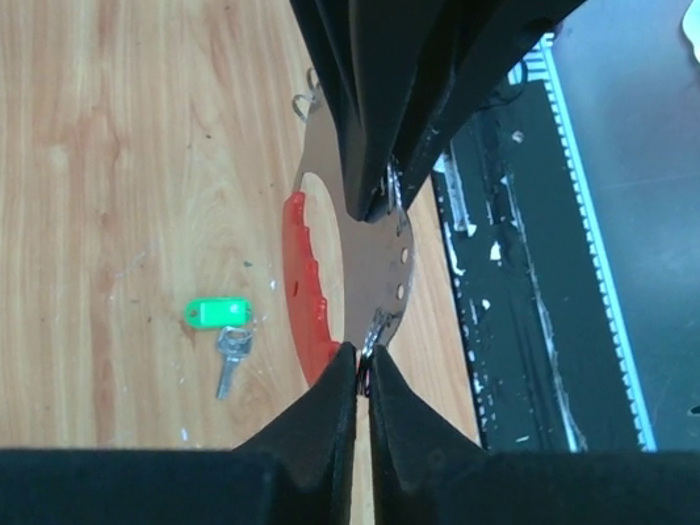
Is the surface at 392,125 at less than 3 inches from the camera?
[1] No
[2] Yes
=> 1
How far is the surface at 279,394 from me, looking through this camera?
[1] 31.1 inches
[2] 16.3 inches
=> 2
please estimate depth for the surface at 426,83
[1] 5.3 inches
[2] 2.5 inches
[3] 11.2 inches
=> 1
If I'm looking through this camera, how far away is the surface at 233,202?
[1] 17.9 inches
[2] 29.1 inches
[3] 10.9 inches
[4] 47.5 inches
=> 1
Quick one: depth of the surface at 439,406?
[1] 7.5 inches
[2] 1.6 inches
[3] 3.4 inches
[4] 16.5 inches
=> 4
